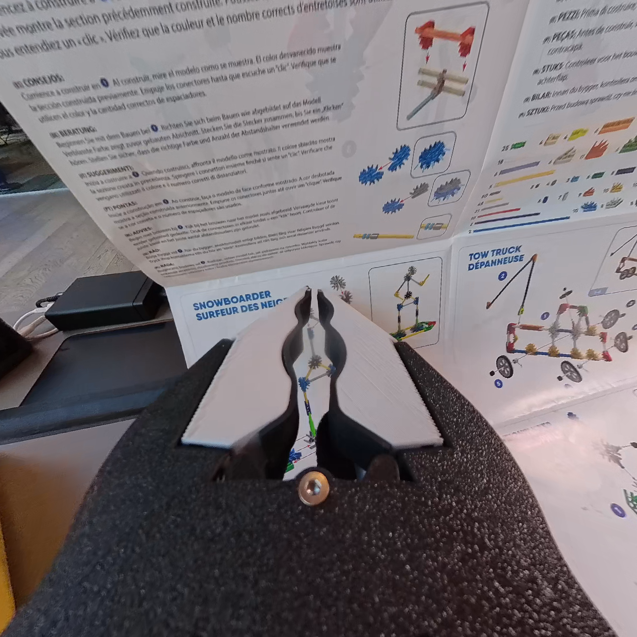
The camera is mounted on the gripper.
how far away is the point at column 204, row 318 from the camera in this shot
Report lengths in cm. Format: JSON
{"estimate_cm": 17.0}

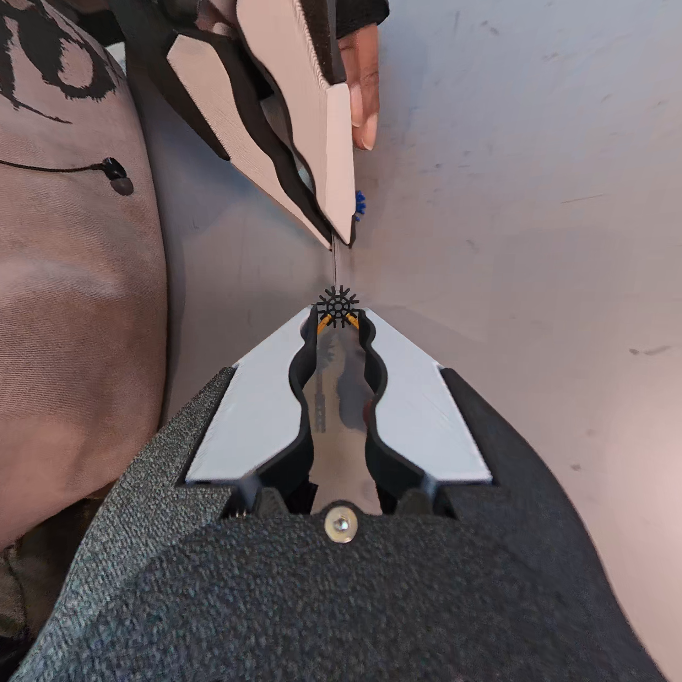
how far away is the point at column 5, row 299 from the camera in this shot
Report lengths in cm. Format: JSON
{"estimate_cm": 14.9}

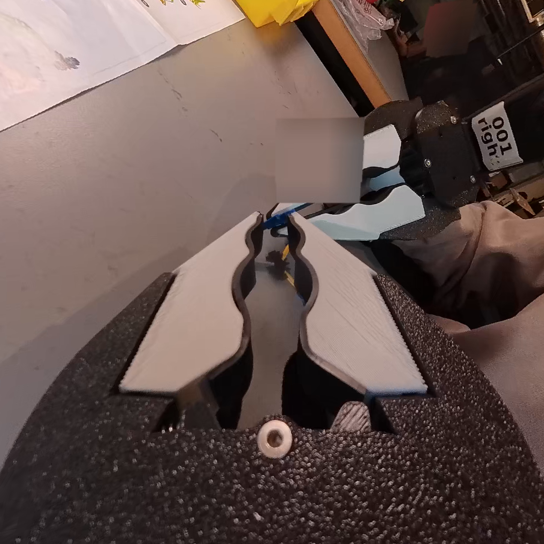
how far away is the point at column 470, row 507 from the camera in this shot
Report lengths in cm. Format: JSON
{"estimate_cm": 4.7}

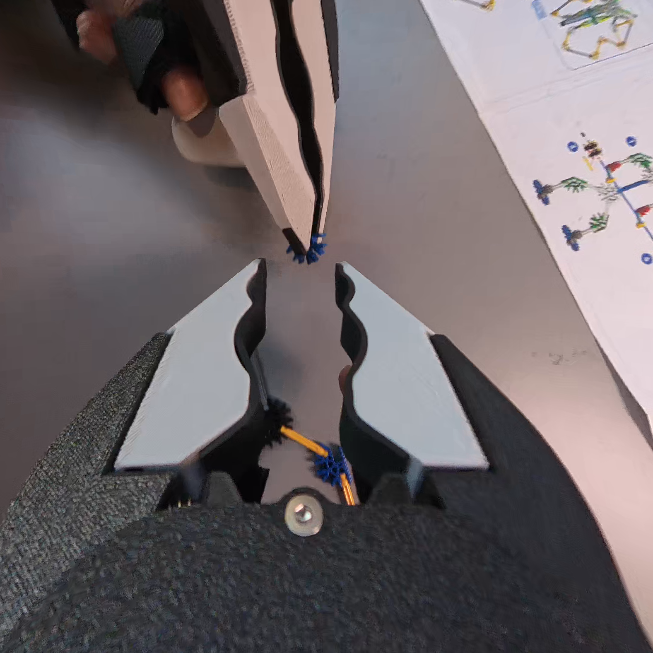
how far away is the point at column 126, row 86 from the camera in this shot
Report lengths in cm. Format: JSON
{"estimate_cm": 17.6}

